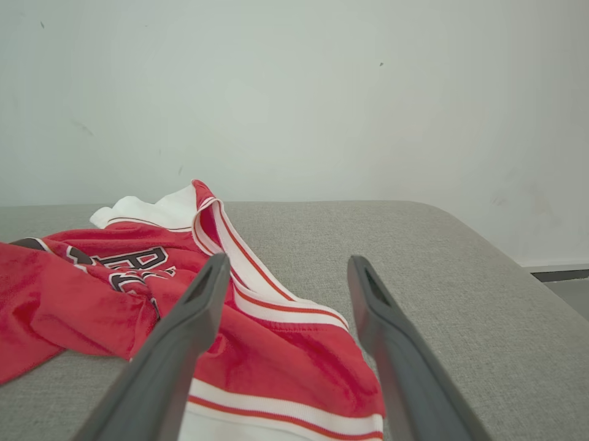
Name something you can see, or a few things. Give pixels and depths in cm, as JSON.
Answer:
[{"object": "garment", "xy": [53, 288], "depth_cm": 18.9}]

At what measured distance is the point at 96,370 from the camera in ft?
0.595

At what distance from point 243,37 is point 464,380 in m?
0.532

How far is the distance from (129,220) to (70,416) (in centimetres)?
17.8

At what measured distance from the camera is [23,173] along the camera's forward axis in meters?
0.541

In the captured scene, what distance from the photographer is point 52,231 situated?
317 millimetres

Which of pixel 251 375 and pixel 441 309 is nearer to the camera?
pixel 251 375

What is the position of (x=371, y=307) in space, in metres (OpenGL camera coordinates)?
(0.020, -0.024, -0.082)

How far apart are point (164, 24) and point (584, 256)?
1.148m

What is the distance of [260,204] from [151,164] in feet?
0.892

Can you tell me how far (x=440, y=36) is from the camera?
0.520 metres

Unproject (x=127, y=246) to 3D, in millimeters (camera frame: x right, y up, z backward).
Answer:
(-150, -23, -267)

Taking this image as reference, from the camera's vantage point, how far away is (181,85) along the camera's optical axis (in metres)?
0.508

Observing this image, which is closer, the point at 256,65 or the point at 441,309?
the point at 441,309

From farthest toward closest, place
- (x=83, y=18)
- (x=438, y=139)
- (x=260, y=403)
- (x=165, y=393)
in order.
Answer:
(x=438, y=139) → (x=83, y=18) → (x=260, y=403) → (x=165, y=393)

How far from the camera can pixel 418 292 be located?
0.273 meters

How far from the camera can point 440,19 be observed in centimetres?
50.8

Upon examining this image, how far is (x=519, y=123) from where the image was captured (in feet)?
2.016
